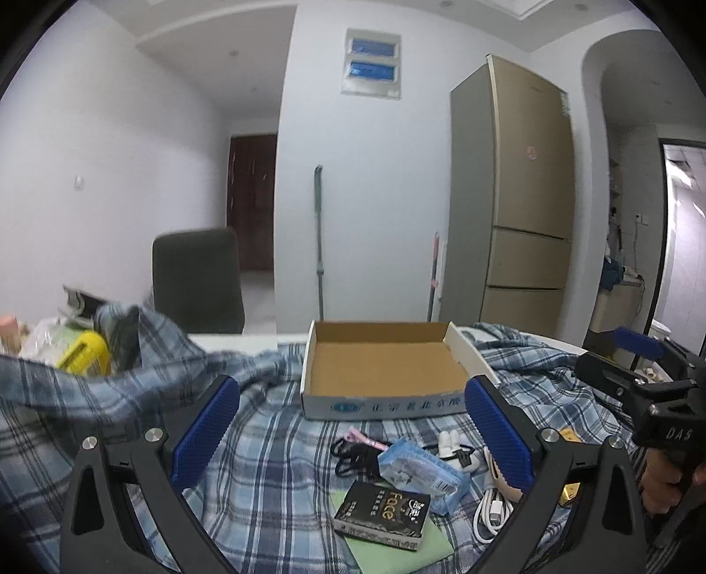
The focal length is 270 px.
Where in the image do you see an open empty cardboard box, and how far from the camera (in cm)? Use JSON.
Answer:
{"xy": [384, 371], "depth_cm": 38.6}

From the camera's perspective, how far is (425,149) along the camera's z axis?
1300 mm

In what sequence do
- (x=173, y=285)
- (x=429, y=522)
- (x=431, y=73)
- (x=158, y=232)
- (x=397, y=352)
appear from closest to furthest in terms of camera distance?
(x=429, y=522), (x=397, y=352), (x=173, y=285), (x=431, y=73), (x=158, y=232)

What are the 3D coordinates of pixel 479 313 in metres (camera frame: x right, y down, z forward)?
(0.562, 0.070, 1.107)

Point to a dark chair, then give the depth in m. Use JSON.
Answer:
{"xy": [197, 282], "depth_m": 0.922}

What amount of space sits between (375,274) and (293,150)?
2.664ft

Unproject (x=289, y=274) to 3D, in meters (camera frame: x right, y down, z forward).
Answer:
(-0.346, -0.128, 1.445)

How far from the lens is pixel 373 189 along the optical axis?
4.434 feet

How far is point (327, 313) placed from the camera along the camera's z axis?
5.023 feet

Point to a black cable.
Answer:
(353, 455)

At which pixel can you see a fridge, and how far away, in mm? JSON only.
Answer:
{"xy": [525, 212], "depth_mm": 942}

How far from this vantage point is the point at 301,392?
0.272 metres

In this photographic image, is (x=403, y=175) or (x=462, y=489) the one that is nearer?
(x=462, y=489)

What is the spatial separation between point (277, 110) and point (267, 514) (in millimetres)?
4230

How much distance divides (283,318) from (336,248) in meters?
0.496

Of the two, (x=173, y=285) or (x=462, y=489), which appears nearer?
(x=462, y=489)

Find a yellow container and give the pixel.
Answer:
(84, 353)

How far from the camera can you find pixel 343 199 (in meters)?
1.354

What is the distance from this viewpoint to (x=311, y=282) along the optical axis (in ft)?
4.825

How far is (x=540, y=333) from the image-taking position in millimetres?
1147

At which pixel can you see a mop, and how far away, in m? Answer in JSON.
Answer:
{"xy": [320, 247], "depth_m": 1.406}

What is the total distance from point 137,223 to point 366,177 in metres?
1.841

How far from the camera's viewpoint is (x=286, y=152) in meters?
1.246
